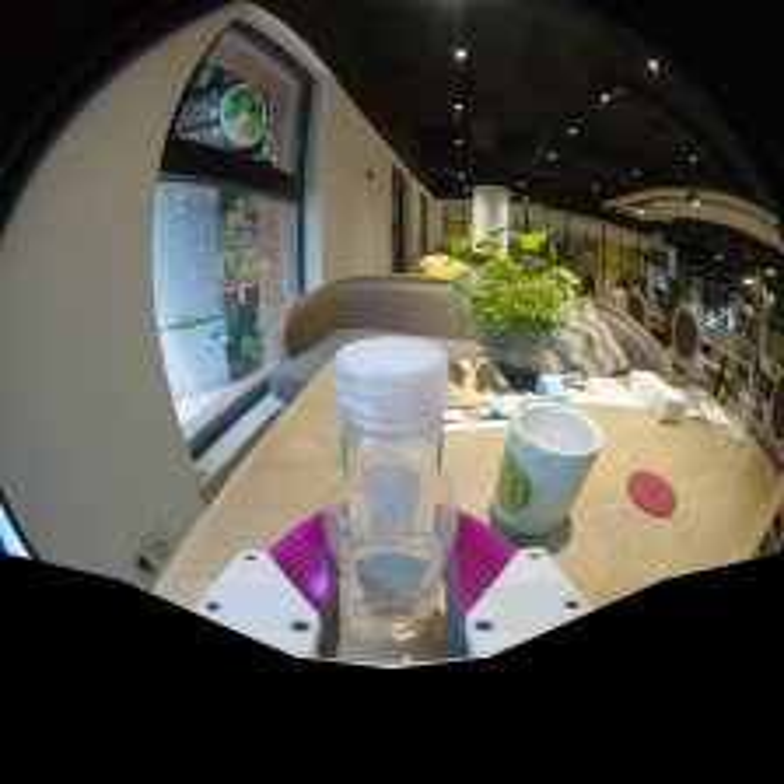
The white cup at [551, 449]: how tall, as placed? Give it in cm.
9.8 centimeters.
